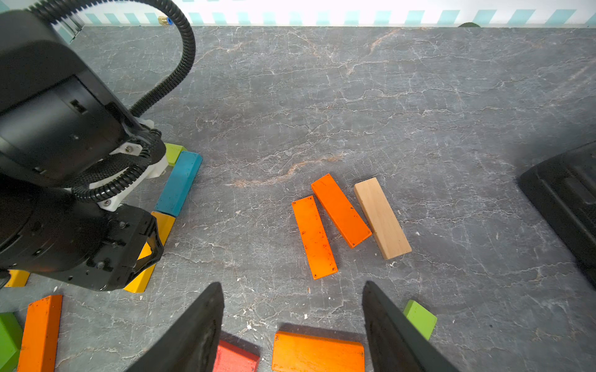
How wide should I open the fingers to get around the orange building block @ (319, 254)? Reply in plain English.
The span of the orange building block @ (319, 254) from edge to edge is 1.1 inches.
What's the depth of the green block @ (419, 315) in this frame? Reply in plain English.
The green block @ (419, 315) sits 8.3 inches from the camera.
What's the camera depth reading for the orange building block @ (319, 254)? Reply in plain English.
As far as I can tell, the orange building block @ (319, 254) is 9.6 inches from the camera.
